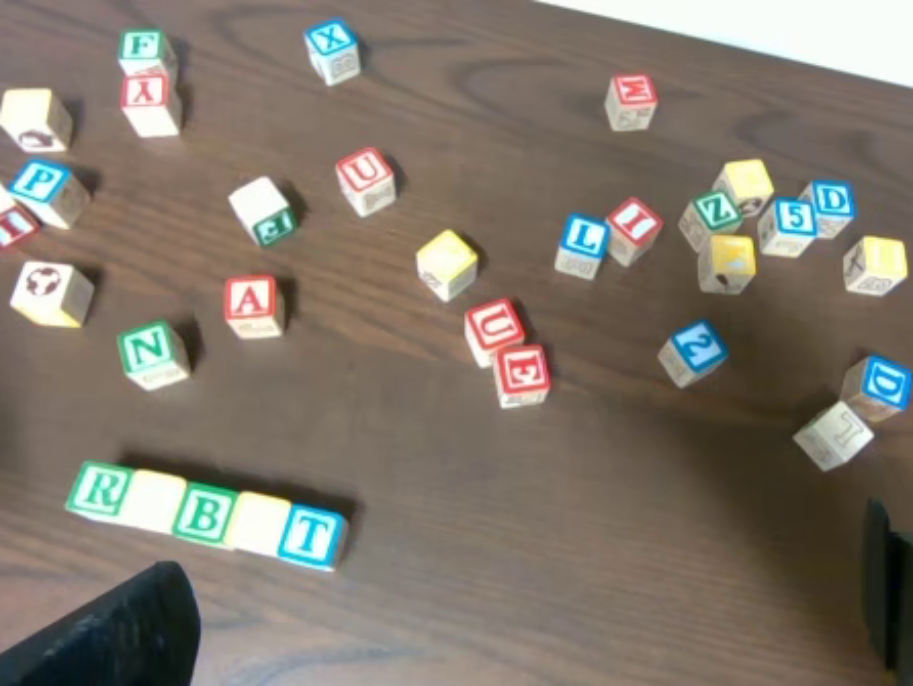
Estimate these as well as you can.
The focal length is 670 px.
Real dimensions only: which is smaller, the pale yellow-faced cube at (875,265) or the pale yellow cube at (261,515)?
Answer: pale yellow cube
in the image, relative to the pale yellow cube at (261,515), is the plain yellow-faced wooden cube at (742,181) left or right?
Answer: right
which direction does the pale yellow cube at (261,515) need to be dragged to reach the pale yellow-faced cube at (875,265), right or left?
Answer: right
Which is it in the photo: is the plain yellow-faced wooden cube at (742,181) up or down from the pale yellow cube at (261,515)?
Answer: up
